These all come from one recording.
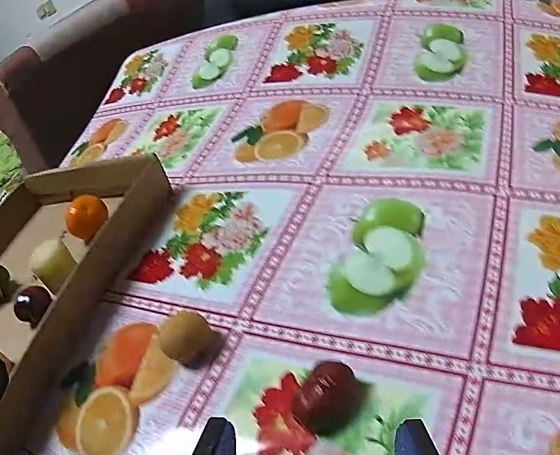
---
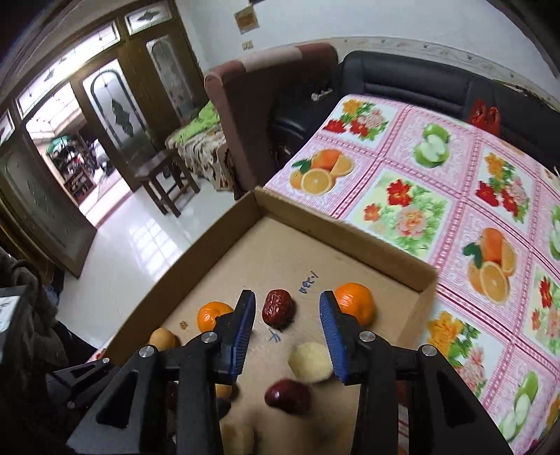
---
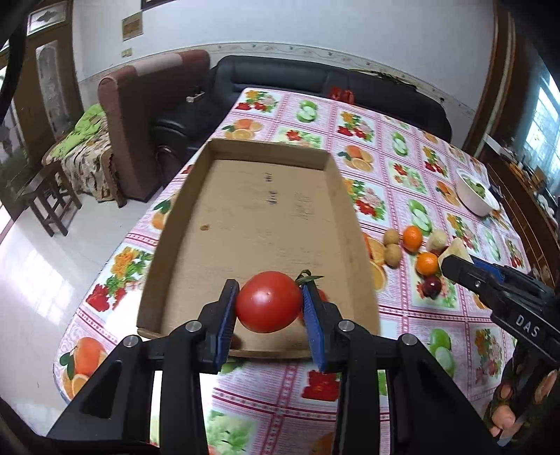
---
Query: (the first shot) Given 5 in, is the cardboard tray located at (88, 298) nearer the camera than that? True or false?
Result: False
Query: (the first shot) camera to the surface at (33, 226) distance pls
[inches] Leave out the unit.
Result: 15.9
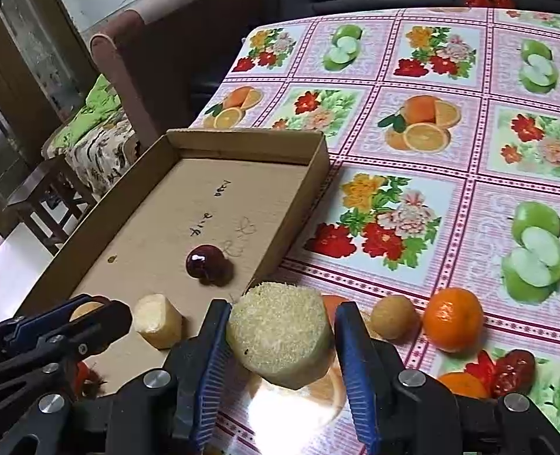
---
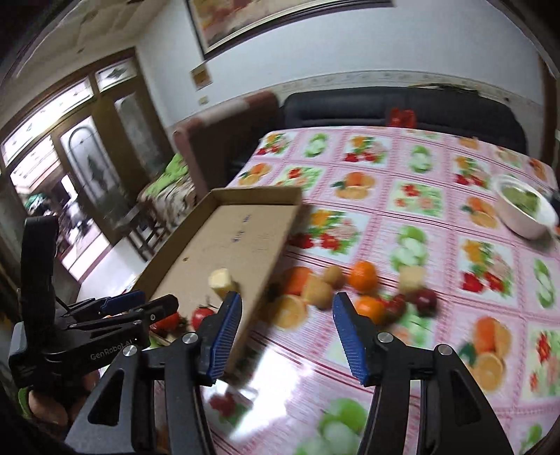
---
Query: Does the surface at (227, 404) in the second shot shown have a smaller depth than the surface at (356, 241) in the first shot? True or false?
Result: True
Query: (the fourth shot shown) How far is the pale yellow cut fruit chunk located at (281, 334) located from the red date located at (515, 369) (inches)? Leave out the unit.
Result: 5.3
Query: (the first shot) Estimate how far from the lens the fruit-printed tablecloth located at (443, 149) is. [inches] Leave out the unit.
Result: 11.4
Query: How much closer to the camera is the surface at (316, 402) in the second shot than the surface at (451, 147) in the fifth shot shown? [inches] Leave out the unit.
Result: 8.4
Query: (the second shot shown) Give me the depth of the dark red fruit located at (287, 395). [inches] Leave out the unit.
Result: 4.7
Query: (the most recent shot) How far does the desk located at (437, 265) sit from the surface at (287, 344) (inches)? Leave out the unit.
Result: 8.1
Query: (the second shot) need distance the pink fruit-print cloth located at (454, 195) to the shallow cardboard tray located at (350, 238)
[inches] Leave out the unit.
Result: 6.2
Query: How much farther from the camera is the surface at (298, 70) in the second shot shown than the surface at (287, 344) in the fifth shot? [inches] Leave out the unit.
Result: 31.6
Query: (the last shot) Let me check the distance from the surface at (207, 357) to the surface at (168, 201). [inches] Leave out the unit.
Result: 80.0
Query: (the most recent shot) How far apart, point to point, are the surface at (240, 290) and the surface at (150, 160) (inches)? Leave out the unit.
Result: 129.8
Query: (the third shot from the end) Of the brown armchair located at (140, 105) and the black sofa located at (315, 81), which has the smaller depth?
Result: brown armchair
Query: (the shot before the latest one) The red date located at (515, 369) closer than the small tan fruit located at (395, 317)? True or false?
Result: True
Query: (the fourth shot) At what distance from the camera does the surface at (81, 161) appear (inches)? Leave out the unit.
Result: 73.4
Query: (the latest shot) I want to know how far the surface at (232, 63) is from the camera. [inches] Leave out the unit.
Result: 60.5
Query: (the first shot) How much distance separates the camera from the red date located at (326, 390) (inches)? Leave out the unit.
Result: 6.6
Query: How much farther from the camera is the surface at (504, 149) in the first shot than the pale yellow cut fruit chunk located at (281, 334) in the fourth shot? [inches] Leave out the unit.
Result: 6.5
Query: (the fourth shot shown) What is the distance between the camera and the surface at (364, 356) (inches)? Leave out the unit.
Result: 3.6
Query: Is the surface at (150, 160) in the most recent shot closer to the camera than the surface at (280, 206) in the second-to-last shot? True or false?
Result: False
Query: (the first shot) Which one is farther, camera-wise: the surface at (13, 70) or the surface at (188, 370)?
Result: surface at (13, 70)
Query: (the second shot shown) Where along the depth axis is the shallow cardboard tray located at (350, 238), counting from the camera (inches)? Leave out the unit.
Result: 7.2
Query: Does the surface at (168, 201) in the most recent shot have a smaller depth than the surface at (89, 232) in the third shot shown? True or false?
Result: False
